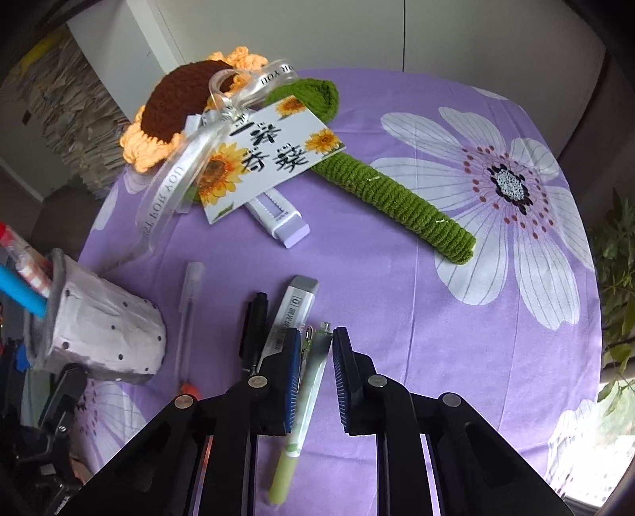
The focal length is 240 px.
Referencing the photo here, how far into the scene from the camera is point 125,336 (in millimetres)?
114

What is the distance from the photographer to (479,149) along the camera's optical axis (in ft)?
0.586

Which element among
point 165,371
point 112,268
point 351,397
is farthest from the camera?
point 112,268

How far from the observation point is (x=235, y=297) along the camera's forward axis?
6.26 inches

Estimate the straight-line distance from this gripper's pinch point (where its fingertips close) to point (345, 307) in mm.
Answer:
29

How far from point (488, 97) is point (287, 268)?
1.201 feet

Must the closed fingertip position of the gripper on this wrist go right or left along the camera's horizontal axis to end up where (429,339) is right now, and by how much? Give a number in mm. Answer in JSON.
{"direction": "right", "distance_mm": 67}

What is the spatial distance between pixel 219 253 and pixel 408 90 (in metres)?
0.287

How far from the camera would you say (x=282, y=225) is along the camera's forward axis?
16.0 centimetres

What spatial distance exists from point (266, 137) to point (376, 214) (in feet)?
0.343

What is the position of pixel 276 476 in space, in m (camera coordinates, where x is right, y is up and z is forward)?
(-0.024, -0.122, 0.107)

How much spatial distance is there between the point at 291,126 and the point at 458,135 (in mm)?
167

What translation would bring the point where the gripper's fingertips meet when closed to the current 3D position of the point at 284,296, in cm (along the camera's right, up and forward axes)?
(-2.0, 2.1, 1.6)

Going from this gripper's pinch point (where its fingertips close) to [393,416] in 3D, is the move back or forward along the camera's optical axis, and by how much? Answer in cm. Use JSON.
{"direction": "back", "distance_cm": 7.0}

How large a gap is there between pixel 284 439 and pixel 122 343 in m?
0.115

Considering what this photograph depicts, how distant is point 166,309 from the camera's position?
163 millimetres

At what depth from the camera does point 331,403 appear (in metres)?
0.127

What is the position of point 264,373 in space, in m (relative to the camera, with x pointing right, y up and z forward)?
(-0.020, -0.039, 0.086)

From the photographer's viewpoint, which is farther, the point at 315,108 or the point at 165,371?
the point at 315,108

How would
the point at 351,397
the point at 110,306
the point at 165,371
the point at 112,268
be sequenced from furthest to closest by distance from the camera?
the point at 112,268
the point at 165,371
the point at 110,306
the point at 351,397

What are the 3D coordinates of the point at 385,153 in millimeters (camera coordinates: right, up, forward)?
(60, 102, 188)

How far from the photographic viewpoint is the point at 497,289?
0.443 feet

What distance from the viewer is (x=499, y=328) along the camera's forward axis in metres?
0.126

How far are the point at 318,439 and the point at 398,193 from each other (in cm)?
15.9

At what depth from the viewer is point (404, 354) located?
5.18 inches

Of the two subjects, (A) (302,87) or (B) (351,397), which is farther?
(A) (302,87)
